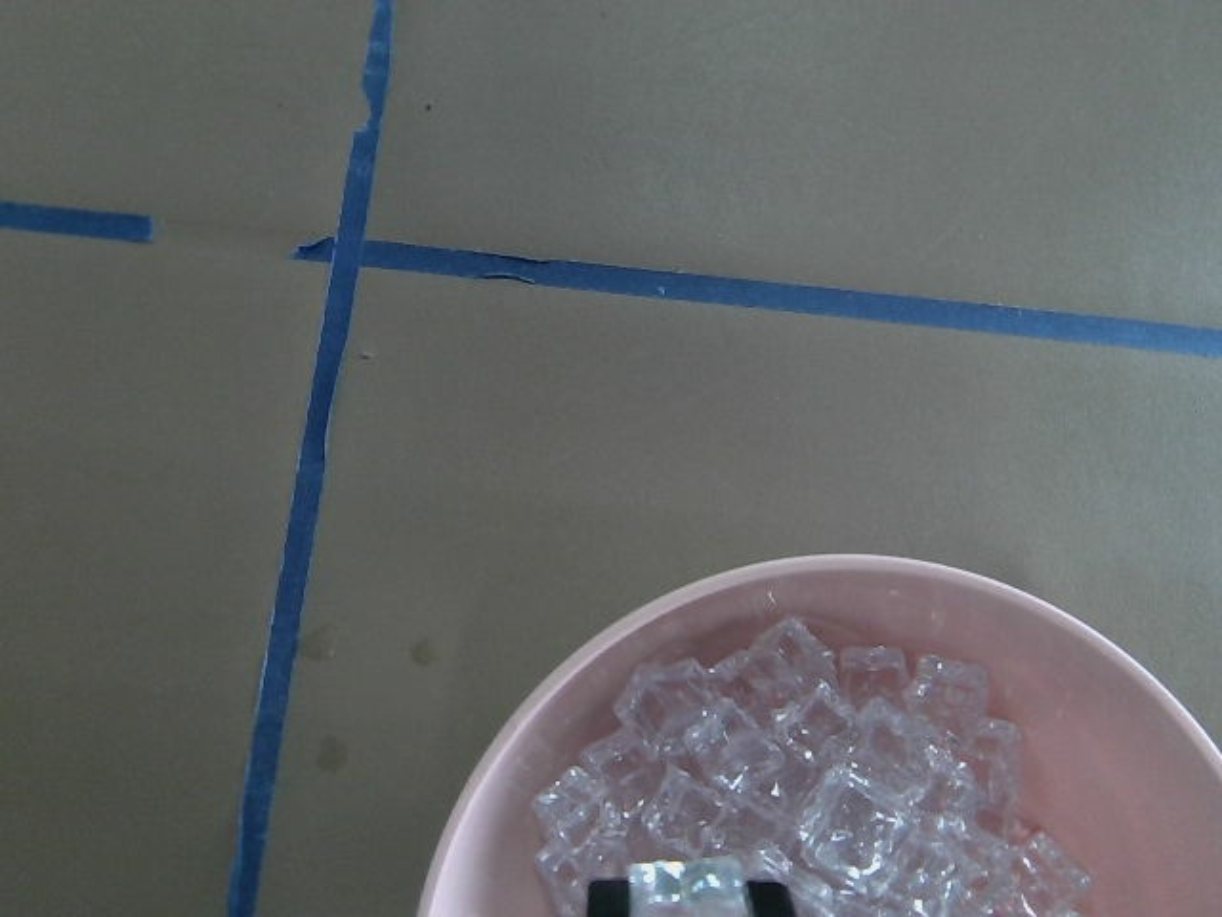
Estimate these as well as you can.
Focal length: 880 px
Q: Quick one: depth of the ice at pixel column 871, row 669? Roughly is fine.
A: ~263 millimeters.
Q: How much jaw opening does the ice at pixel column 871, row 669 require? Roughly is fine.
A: ~20 millimeters.
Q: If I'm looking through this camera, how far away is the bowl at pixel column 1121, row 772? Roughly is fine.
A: ~232 millimeters.
